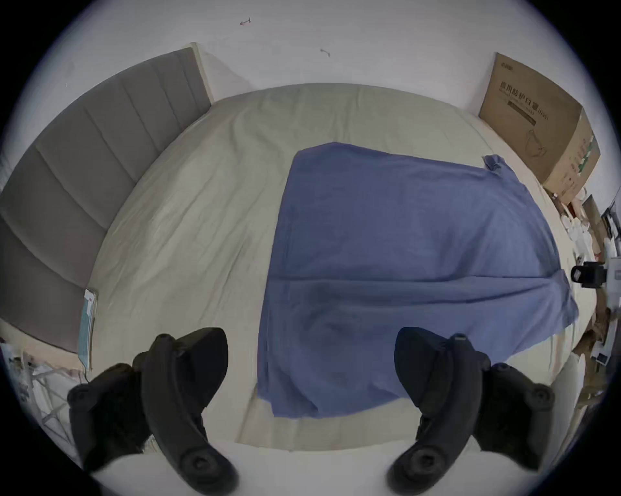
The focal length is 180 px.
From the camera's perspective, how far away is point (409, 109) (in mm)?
438

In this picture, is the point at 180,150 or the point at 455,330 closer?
the point at 455,330

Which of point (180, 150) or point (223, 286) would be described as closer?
point (223, 286)

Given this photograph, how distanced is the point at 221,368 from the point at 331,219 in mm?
199

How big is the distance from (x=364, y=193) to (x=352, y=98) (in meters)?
0.494

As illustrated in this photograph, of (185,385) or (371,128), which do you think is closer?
(185,385)

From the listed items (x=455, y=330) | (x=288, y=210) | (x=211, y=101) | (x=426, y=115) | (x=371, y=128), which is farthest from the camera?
(x=211, y=101)

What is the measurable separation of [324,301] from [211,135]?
520 mm

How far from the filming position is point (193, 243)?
0.225 m

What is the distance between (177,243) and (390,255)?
29.5 centimetres

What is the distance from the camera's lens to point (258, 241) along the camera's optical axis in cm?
22.0

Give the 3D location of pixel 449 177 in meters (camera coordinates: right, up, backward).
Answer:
(0.264, 0.136, -0.269)

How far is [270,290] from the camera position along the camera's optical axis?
0.190 m

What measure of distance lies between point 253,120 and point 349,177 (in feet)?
1.182

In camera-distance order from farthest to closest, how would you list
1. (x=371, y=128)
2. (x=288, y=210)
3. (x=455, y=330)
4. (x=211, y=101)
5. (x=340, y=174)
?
(x=211, y=101) → (x=371, y=128) → (x=340, y=174) → (x=288, y=210) → (x=455, y=330)

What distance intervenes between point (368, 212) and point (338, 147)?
164 mm

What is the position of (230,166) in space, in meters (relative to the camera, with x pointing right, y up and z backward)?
(-0.151, 0.156, -0.305)

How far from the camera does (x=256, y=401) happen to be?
0.435 ft

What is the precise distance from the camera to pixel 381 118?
0.384m

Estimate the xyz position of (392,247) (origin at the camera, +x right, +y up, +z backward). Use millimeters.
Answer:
(98, 2, -208)

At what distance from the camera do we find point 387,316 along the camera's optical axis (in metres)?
0.171

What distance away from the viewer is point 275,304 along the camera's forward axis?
18.2 centimetres

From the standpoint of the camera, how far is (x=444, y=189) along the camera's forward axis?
9.98 inches
